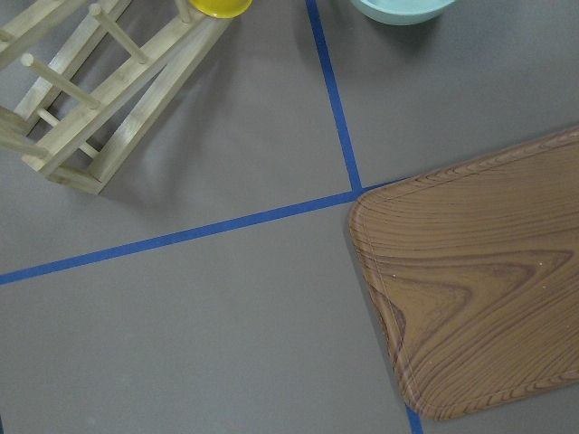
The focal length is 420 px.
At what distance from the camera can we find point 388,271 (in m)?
0.388

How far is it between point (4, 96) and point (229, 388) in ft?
1.270

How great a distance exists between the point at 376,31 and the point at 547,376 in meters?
0.359

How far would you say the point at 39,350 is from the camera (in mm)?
423

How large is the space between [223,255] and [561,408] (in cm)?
34.1

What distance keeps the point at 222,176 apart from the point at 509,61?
301mm

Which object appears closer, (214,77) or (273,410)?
(273,410)

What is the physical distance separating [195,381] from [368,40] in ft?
1.234

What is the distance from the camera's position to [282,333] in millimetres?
404

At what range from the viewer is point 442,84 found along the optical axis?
0.409 m

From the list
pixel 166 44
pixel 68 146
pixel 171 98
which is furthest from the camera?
pixel 171 98

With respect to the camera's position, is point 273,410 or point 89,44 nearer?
point 273,410

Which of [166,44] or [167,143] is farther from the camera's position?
[167,143]

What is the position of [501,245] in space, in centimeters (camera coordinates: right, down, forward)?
(19.2, 2.4, 38.2)

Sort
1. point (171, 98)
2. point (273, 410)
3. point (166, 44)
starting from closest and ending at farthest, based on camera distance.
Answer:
point (166, 44), point (273, 410), point (171, 98)

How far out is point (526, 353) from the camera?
372 millimetres

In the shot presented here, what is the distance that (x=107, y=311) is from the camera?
0.420m

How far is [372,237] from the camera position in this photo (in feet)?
1.286

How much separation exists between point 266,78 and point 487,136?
22.3cm

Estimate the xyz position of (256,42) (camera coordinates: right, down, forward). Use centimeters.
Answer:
(-3.4, -18.1, 43.0)

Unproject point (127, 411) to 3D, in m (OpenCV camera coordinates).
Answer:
(-0.159, 0.188, 0.411)

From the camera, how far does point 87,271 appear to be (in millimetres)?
426

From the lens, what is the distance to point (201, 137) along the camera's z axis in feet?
1.399
